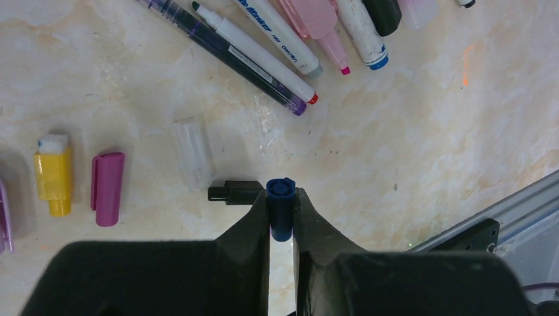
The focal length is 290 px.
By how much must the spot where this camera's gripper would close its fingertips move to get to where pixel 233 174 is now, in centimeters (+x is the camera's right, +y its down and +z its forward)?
(-3.2, -0.9, 3.4)

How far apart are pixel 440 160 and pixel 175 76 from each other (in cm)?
23.1

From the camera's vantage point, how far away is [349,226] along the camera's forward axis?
0.243 meters

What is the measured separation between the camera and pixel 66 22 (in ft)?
0.411

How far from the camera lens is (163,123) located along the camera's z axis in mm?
156

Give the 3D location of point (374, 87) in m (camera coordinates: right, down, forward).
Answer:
(0.064, -0.050, 0.201)

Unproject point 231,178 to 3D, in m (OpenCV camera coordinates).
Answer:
(-0.034, 0.013, 0.184)

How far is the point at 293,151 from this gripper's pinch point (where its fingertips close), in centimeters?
5.2

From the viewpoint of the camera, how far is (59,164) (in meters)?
0.133

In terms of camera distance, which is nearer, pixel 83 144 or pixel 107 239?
pixel 83 144

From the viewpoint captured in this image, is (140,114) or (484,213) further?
(484,213)

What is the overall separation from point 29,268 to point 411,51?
274 mm

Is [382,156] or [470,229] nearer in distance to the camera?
[382,156]

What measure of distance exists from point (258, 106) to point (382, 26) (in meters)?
0.089

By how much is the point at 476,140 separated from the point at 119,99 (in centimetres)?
29.5

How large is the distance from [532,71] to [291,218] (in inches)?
11.42

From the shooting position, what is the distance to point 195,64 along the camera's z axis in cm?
15.2

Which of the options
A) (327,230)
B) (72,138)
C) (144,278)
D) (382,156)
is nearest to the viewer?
(144,278)

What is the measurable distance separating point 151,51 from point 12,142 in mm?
78

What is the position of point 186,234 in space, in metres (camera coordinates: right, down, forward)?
(-0.064, 0.050, 0.186)

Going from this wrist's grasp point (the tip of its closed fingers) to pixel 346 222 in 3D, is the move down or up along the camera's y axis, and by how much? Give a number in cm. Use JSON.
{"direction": "down", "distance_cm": 3.5}

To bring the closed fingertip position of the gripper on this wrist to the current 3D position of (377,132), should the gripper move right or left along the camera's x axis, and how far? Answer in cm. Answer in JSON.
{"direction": "right", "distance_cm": 7.1}

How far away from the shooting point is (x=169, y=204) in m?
0.174

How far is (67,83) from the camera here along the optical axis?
5.25 inches

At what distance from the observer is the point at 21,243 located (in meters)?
0.150

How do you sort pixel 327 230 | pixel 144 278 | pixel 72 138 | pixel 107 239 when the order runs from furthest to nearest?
pixel 107 239 > pixel 72 138 > pixel 327 230 > pixel 144 278

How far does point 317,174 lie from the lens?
21.0 cm
